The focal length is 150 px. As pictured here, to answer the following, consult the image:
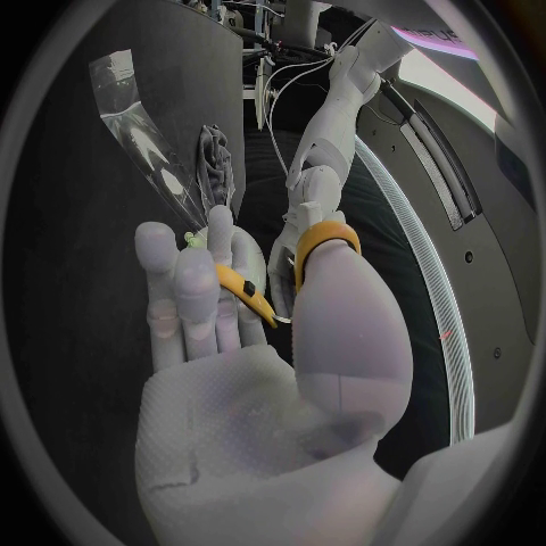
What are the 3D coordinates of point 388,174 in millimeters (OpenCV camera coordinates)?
(1490, -981, 1423)

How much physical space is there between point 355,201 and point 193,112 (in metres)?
1.602

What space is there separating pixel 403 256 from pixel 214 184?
1.597 meters

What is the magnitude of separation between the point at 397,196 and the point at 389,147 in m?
0.577

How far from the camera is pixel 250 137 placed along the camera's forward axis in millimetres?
1983

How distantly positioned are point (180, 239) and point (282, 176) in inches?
56.37

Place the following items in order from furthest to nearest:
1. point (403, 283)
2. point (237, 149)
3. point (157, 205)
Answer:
point (403, 283) → point (237, 149) → point (157, 205)

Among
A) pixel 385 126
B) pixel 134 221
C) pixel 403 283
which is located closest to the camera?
pixel 134 221

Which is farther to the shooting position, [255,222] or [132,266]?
[255,222]

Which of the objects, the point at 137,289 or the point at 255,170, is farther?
the point at 255,170

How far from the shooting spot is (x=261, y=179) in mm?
1414

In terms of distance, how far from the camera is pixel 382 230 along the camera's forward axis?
48.73 inches

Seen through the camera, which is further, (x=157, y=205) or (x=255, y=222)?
(x=255, y=222)

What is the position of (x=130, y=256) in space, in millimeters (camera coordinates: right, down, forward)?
(-167, -16, 140)

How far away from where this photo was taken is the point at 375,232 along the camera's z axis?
3.984ft

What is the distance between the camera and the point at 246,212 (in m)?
1.159

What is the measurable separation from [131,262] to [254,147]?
6.935 feet

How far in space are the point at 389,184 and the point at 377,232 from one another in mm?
769

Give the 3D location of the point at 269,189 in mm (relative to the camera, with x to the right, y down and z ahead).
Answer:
(1, -607, 1321)

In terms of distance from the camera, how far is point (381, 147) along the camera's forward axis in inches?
58.33

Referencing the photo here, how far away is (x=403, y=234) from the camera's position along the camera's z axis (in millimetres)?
1248

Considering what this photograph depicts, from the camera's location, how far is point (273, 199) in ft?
4.111

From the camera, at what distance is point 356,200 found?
1402 millimetres
